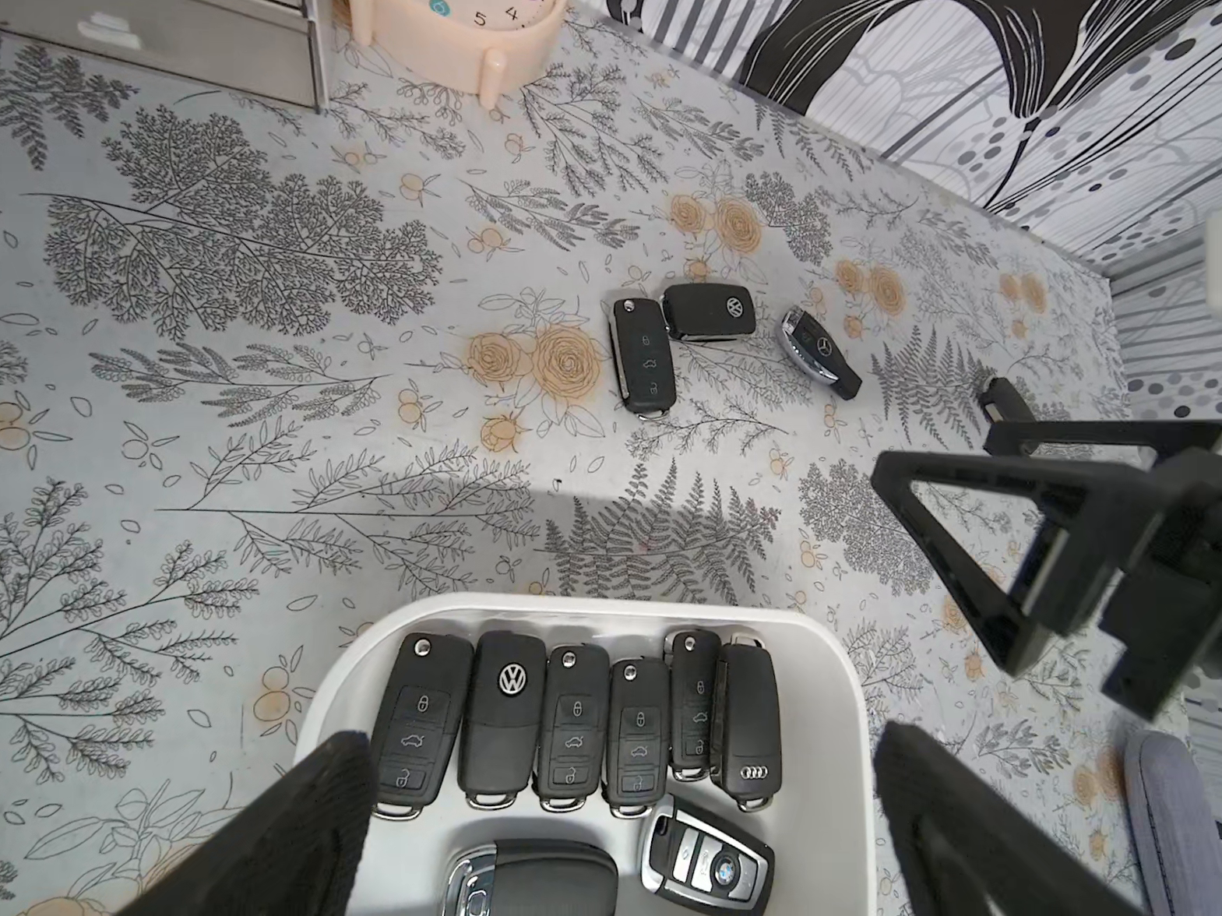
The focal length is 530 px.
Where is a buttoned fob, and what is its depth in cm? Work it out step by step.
Position in the image: (641, 677)
Edge pixels: (608, 736), (666, 739)
Apparent span = √((666 − 608)² + (739 − 736)²) = 58 px
Actual span ≈ 3.0 cm
Distance = focal length × actual span ÷ apparent span = 530 × 3.0 ÷ 58 = 27.4 cm
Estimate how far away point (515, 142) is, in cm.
31.8
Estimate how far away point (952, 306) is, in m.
0.467
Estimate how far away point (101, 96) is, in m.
0.236
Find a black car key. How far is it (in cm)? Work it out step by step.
Position in the image: (501, 732)
Edge pixels: (467, 716), (539, 727)
Apparent span = √((539 − 467)² + (727 − 716)²) = 73 px
Actual span ≈ 3.3 cm
Distance = focal length × actual span ÷ apparent span = 530 × 3.3 ÷ 73 = 24.0 cm
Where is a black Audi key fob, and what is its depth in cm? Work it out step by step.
Position in the image: (573, 713)
Edge pixels: (541, 725), (605, 731)
Apparent span = √((605 − 541)² + (731 − 725)²) = 64 px
Actual span ≈ 3.2 cm
Distance = focal length × actual span ÷ apparent span = 530 × 3.2 ÷ 64 = 26.5 cm
